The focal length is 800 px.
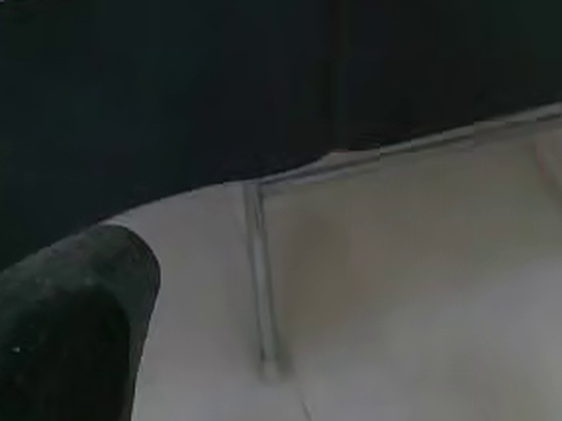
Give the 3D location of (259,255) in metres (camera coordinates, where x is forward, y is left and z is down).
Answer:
(0.900, 0.022, 0.049)

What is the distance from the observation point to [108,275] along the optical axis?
0.283ft

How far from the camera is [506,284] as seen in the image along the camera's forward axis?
3.171 feet

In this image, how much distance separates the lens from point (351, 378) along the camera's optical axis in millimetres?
903

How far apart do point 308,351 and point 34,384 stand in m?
0.863

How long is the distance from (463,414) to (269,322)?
0.778 feet

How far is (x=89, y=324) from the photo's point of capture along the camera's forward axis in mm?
80

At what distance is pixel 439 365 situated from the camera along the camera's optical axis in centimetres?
90.9

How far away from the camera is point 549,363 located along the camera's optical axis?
90.8cm

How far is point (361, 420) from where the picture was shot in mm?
880

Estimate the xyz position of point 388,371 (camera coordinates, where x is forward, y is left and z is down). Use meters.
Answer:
(0.908, -0.124, 0.181)

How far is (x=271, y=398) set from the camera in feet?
2.935

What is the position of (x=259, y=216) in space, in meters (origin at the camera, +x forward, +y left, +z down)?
(0.906, 0.022, 0.006)

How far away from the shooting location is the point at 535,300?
37.48 inches
